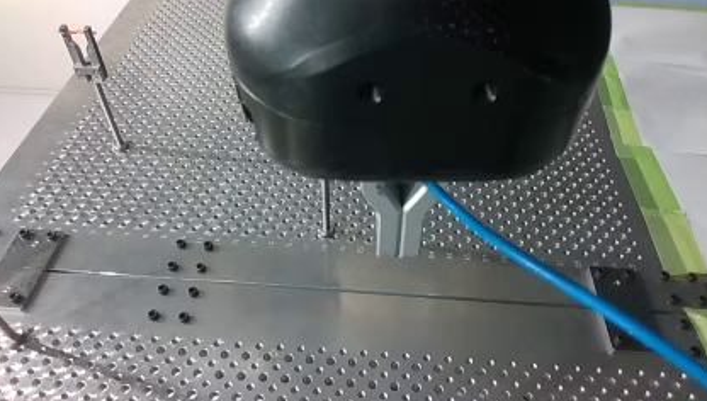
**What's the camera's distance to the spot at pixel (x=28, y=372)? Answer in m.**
About 0.469 m.

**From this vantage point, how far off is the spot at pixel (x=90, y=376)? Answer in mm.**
Approximately 468 mm.

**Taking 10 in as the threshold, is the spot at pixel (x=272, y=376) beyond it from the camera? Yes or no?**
yes

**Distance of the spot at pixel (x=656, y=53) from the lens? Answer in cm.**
Its depth is about 88.6 cm.

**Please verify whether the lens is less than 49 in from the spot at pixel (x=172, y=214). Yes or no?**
yes

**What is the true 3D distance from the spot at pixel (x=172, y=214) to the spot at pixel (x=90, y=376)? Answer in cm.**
Roughly 19.9 cm in a straight line.

